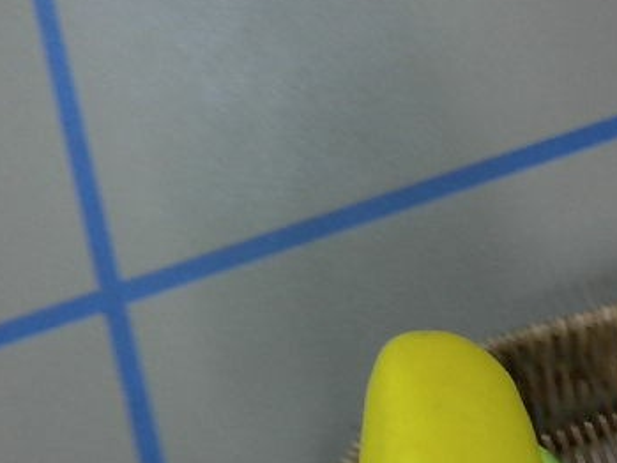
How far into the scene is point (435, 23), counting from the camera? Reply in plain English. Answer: The camera's distance to point (435, 23) comes out to 37.4 cm.
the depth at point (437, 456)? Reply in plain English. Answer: By my estimate, point (437, 456) is 16.3 cm from the camera.
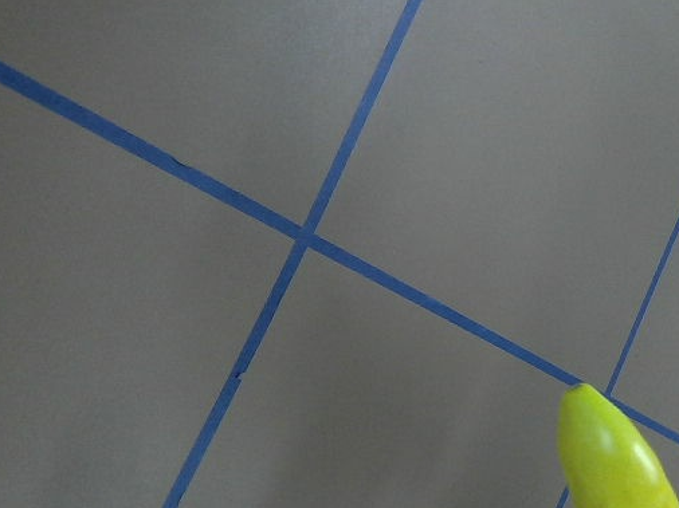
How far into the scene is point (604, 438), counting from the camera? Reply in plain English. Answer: The camera's distance to point (604, 438) comes out to 22.5 cm.
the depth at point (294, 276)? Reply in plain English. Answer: By my estimate, point (294, 276) is 42.8 cm from the camera.
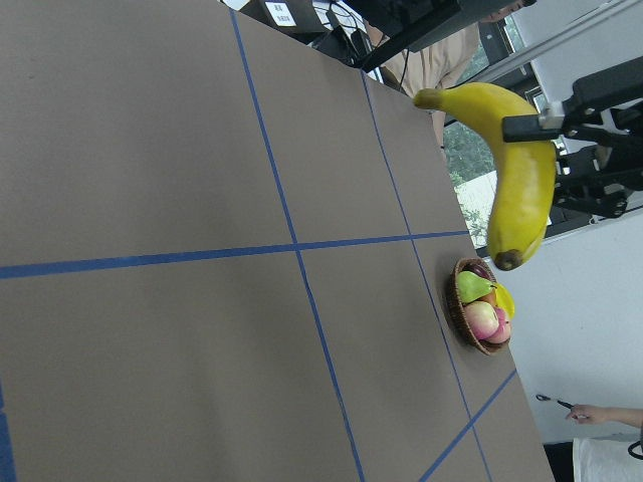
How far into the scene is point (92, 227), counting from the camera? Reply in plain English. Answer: The camera's distance to point (92, 227) comes out to 43.4 cm.
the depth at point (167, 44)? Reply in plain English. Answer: By my estimate, point (167, 44) is 59.0 cm from the camera.
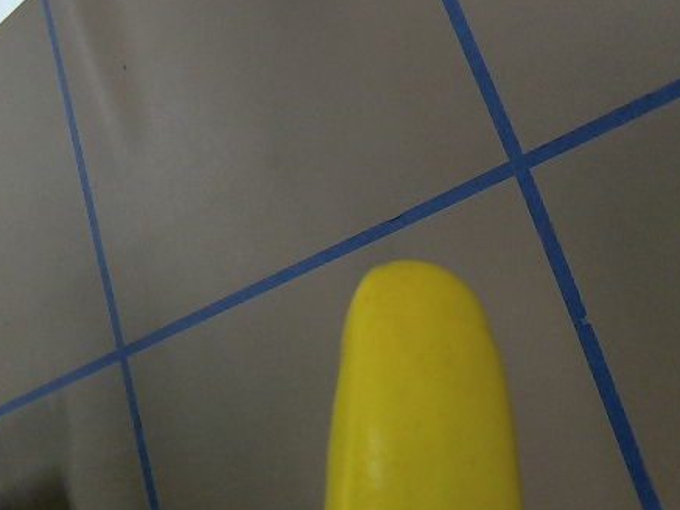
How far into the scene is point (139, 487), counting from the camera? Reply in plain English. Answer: The camera's distance to point (139, 487) comes out to 64.1 cm.
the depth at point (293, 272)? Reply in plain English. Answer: By my estimate, point (293, 272) is 54.9 cm from the camera.
